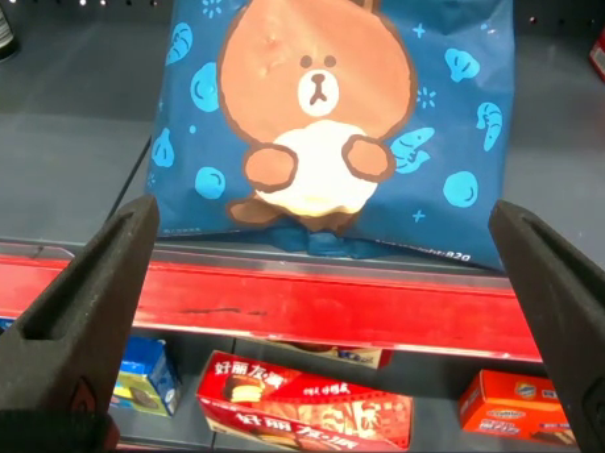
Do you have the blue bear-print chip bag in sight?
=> yes
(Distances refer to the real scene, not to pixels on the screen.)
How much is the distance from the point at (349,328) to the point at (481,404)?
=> approx. 0.370 metres
